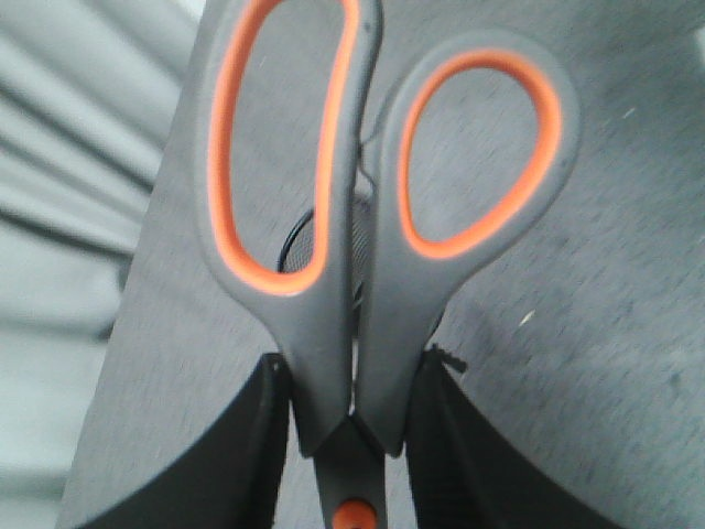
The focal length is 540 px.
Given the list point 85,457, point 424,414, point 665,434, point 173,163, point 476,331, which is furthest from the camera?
point 173,163

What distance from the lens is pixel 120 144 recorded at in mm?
693

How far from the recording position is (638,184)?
0.368 metres

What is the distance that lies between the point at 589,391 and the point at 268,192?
0.367 metres

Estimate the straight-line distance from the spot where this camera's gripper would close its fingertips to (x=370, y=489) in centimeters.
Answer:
1.9

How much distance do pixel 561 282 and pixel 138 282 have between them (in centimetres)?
46.2

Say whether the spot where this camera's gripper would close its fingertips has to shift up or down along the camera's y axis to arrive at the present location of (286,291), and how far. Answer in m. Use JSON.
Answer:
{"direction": "up", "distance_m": 0.024}

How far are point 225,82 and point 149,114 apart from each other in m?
0.722

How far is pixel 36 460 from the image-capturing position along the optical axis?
20.53 inches

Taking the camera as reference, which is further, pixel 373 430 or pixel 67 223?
pixel 67 223

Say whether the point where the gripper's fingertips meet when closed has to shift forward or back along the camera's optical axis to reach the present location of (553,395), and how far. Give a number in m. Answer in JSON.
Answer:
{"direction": "forward", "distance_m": 0.220}

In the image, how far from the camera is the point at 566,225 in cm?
38.1

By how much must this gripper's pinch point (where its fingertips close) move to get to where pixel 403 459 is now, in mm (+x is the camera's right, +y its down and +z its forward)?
(34, 113, 252)

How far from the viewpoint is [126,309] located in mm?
611

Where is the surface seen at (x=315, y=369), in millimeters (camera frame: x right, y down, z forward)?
(-7, 24, 103)

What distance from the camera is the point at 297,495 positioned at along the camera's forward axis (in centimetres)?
40.0

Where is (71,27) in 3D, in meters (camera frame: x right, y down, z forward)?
(-0.340, -0.259, 0.661)

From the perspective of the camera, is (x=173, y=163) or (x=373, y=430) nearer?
(x=373, y=430)

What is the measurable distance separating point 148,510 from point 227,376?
442 millimetres

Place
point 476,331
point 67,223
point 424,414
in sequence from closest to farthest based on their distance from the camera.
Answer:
point 424,414
point 476,331
point 67,223

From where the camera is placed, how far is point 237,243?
10.0 cm

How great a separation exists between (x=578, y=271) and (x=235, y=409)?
0.322m

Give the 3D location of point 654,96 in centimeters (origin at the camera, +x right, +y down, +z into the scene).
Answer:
(21.4, -10.4, 39.0)

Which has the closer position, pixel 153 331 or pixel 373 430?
pixel 373 430

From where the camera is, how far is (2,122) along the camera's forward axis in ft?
1.878

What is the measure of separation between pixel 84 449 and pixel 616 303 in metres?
0.502

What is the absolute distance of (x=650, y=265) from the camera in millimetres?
340
